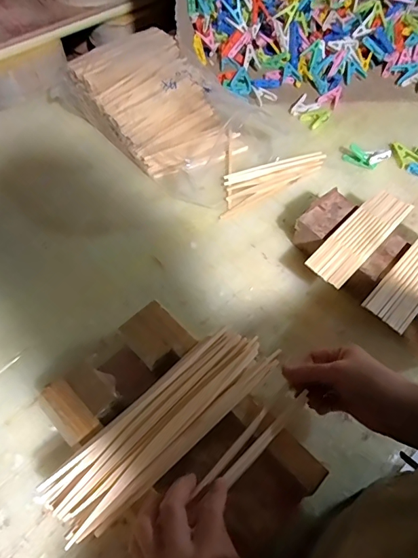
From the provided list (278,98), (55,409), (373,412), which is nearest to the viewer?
(373,412)

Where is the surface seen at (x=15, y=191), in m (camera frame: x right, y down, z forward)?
(-0.314, -0.141, 0.681)

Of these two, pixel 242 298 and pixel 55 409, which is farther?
pixel 242 298

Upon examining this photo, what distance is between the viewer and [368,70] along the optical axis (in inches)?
33.14

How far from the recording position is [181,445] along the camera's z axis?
16.47 inches

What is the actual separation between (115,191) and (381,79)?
58.3 centimetres

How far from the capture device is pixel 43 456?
47.6 cm

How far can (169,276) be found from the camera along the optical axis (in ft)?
1.97

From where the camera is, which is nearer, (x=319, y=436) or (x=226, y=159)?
(x=319, y=436)

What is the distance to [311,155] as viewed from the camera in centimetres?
70.8

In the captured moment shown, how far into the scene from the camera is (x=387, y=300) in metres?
0.50

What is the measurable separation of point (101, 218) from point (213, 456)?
388 mm

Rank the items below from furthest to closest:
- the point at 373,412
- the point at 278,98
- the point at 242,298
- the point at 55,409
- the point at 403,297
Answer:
the point at 278,98
the point at 242,298
the point at 403,297
the point at 55,409
the point at 373,412

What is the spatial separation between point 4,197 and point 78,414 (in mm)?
405

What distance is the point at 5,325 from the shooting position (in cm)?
56.4

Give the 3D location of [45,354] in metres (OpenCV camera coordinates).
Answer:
(-0.213, 0.097, 0.546)

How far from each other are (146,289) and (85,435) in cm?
21.9

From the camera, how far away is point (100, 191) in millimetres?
685

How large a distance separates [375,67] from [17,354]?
2.764ft

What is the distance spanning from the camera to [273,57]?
868 mm

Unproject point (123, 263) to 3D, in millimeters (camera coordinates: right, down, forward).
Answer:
(-126, -23, 618)

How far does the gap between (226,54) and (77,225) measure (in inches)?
19.37

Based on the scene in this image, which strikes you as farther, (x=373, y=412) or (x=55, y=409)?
(x=55, y=409)
